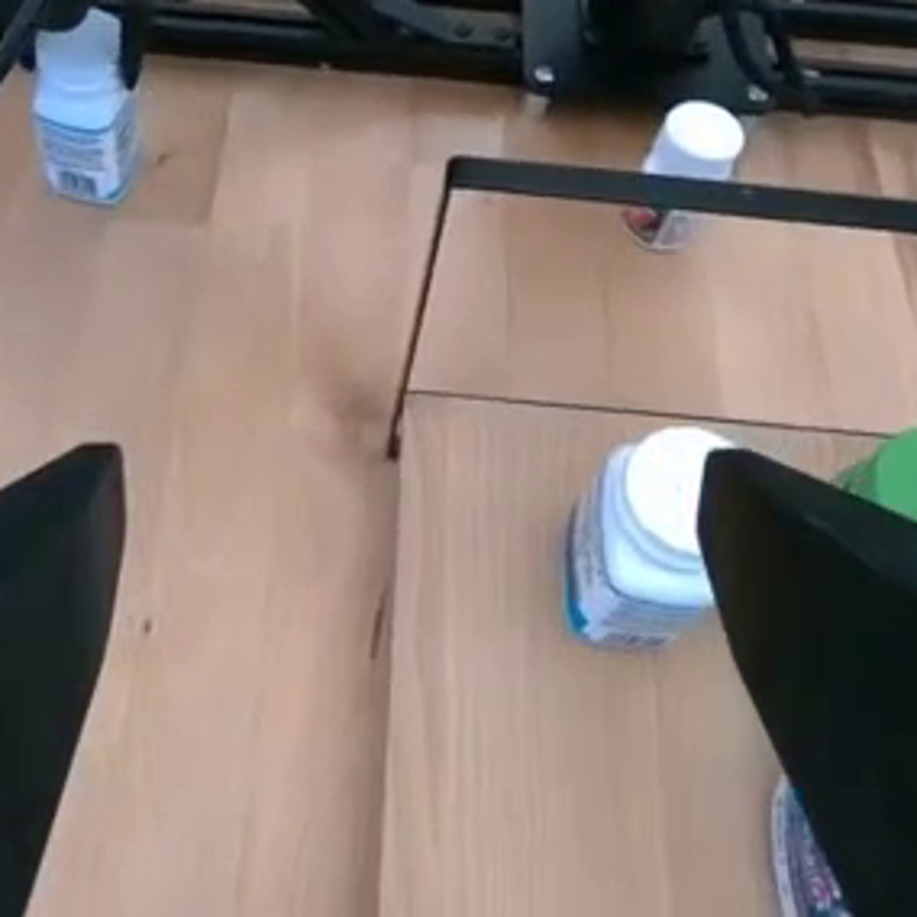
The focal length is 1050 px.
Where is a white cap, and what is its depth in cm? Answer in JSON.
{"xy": [660, 469], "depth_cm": 30.1}
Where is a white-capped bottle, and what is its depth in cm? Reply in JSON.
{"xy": [88, 137], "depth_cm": 46.3}
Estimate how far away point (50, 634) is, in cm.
8.6
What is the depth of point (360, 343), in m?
0.47
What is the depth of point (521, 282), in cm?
48.9
